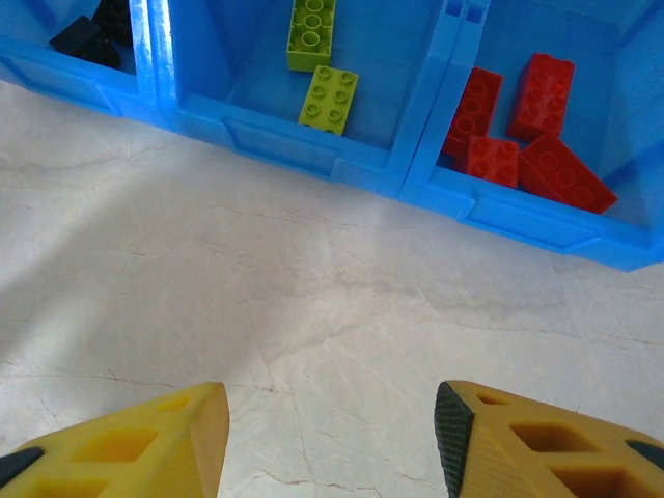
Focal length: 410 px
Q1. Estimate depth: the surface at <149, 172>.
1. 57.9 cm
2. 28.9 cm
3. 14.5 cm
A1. 2

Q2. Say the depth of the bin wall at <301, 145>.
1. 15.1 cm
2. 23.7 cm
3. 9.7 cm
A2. 2

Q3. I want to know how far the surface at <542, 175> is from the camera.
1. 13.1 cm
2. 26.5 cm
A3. 2

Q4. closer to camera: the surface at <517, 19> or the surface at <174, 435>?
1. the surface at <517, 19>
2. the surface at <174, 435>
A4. 2

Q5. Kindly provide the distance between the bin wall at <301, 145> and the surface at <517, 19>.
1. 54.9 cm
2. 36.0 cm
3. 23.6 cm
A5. 3

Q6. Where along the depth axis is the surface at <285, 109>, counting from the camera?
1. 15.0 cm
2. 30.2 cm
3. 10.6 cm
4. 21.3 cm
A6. 2

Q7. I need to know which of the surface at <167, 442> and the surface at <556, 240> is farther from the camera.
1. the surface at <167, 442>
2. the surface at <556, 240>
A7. 2

